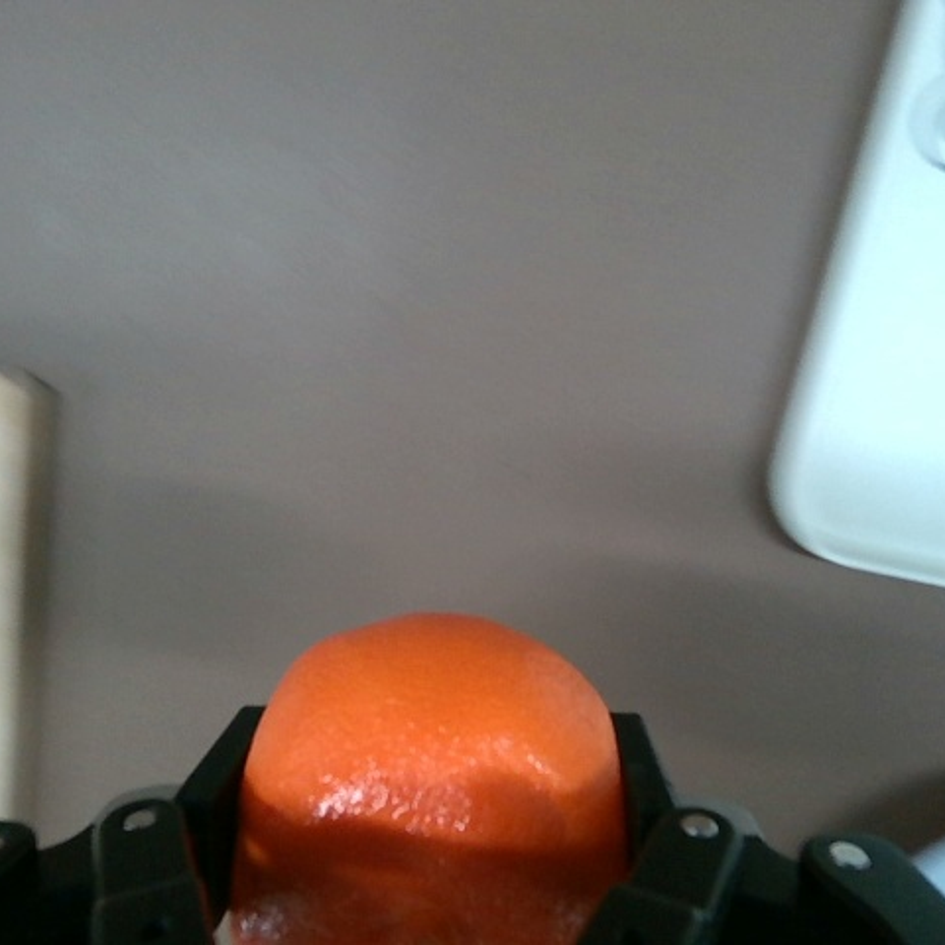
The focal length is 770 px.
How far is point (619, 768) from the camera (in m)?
0.132
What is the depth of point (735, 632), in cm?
32.5
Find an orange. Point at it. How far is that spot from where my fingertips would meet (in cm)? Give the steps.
Where the fingertips would meet: at (440, 769), depth ≈ 16.4 cm
Orange: at (432, 786), depth ≈ 10.9 cm
Forward = object depth - fingertip depth = 10.9 - 16.4 = -5.5 cm
Right of the fingertips ≈ 0.2 cm
Down from the fingertips ≈ -1.9 cm
Straight-line distance = sqrt(forward^2 + right^2 + down^2) = sqrt((-5.5)^2 + 0.2^2 + (-1.9)^2) = 5.8 cm
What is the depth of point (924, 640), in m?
0.322
